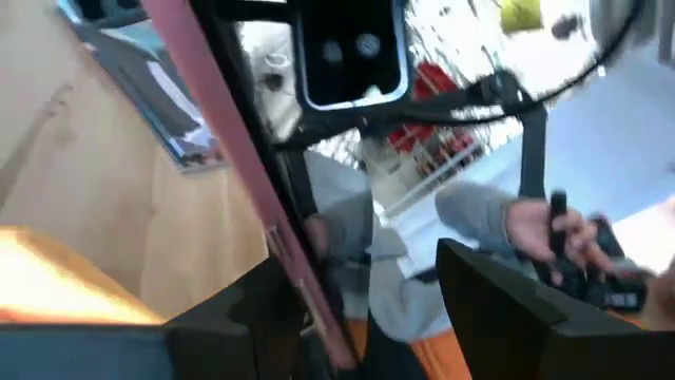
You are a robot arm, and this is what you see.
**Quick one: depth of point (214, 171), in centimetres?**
41.8 centimetres

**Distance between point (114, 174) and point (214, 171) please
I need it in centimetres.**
13.1 centimetres

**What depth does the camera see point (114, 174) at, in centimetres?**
29.5 centimetres

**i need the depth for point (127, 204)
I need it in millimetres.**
288 millimetres

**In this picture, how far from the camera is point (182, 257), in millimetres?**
302 millimetres

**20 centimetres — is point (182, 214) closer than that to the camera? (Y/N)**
N

